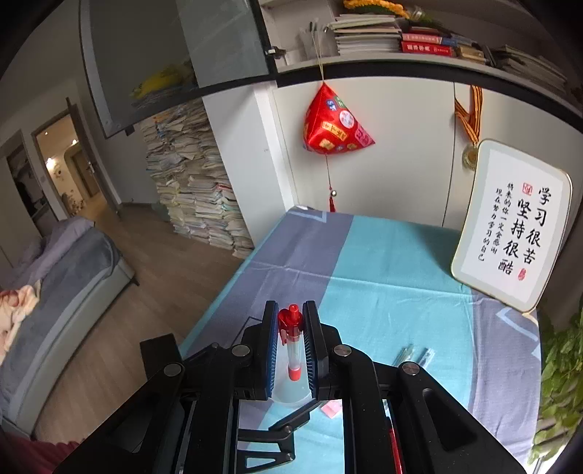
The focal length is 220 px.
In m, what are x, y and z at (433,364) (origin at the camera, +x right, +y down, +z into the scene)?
(0.189, 0.152, 0.223)

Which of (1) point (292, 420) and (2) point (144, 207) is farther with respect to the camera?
(2) point (144, 207)

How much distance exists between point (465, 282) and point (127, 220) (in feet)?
10.105

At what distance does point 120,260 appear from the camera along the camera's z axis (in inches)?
44.68

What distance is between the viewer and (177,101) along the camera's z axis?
0.345 meters

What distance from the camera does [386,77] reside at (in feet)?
1.304

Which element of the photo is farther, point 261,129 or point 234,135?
point 234,135

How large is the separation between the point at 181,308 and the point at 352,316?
1044 mm

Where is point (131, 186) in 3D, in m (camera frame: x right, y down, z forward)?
(-2.060, -0.824, 2.319)

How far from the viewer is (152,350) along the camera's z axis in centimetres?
12.5

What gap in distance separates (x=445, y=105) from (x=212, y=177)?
1.009 m

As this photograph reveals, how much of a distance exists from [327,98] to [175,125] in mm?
818

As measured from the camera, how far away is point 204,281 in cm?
120.2

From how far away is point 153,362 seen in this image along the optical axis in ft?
0.386

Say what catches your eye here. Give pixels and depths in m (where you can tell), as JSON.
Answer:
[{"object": "red pen", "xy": [292, 339], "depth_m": 0.118}, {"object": "cup", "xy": [290, 396]}]

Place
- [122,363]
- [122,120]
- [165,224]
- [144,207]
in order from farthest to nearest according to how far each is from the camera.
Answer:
[144,207] → [165,224] → [122,363] → [122,120]

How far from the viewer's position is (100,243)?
1020mm

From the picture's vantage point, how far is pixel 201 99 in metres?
0.711
